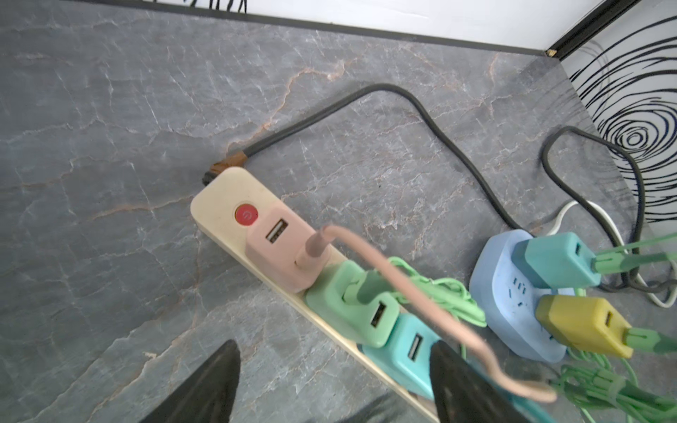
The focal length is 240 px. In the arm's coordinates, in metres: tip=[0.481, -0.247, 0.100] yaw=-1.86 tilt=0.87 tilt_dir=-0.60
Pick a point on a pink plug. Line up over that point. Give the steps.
Pink plug: at (313, 249)
Spot straight below the gripper: (293, 328)
Offset right in the picture ≈ -0.010 m, ignoring height (the point only appears right of the landing spot because of the viewpoint)
Offset up in the picture ≈ 0.038 m
Picture right, in the arm's axes = (cos(yaw), sin(yaw)) = (cos(-1.86), sin(-1.86)) = (-0.285, -0.958)
Picture up, in the arm's axes = (-sin(yaw), cos(yaw)) = (0.958, -0.285)
Move = offset right × picture right + offset up × picture up = -0.010 × (-0.285, -0.958) + 0.038 × (0.958, -0.285) = (0.039, -0.001) m
New position = tip + move = (0.481, -0.247) + (0.039, -0.001) = (0.520, -0.248) m
Length of the move = √(0.039² + (-0.001)²) = 0.039 m
Lined up before moving (within 0.02 m)? 0.039 ≥ 0.02, so no
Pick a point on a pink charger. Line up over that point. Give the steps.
Pink charger: at (282, 249)
Spot straight below the gripper: (293, 328)
Offset right in the picture ≈ -0.022 m
Offset up in the picture ≈ 0.039 m
Picture right, in the arm's axes = (cos(yaw), sin(yaw)) = (cos(-1.86), sin(-1.86)) = (-0.285, -0.958)
Picture up, in the arm's axes = (-sin(yaw), cos(yaw)) = (0.958, -0.285)
Move = offset right × picture right + offset up × picture up = -0.022 × (-0.285, -0.958) + 0.039 × (0.958, -0.285) = (0.044, 0.010) m
New position = tip + move = (0.481, -0.247) + (0.044, 0.010) = (0.525, -0.237) m
Length of the move = √(0.044² + 0.010²) = 0.045 m
Lined up before moving (within 0.02 m)? 0.045 ≥ 0.02, so no
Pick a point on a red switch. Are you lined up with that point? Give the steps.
Red switch: at (245, 215)
Spot straight below the gripper: (293, 328)
Offset right in the picture ≈ -0.043 m
Offset up in the picture ≈ 0.070 m
Picture right, in the arm's axes = (cos(yaw), sin(yaw)) = (cos(-1.86), sin(-1.86)) = (-0.285, -0.958)
Picture up, in the arm's axes = (-sin(yaw), cos(yaw)) = (0.958, -0.285)
Move = offset right × picture right + offset up × picture up = -0.043 × (-0.285, -0.958) + 0.070 × (0.958, -0.285) = (0.079, 0.021) m
New position = tip + move = (0.481, -0.247) + (0.079, 0.021) = (0.560, -0.226) m
Length of the move = √(0.079² + 0.021²) = 0.082 m
Lined up (within 0.02 m)? 0.082 ≥ 0.02, so no
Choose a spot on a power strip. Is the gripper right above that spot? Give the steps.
Power strip: at (219, 197)
Spot straight below the gripper: (293, 328)
Offset right in the picture ≈ -0.060 m
Offset up in the picture ≈ 0.079 m
Picture right, in the arm's axes = (cos(yaw), sin(yaw)) = (cos(-1.86), sin(-1.86)) = (-0.285, -0.958)
Picture up, in the arm's axes = (-sin(yaw), cos(yaw)) = (0.958, -0.285)
Move = offset right × picture right + offset up × picture up = -0.060 × (-0.285, -0.958) + 0.079 × (0.958, -0.285) = (0.093, 0.035) m
New position = tip + move = (0.481, -0.247) + (0.093, 0.035) = (0.574, -0.212) m
Length of the move = √(0.093² + 0.035²) = 0.099 m
Lined up (within 0.02 m)? 0.099 ≥ 0.02, so no
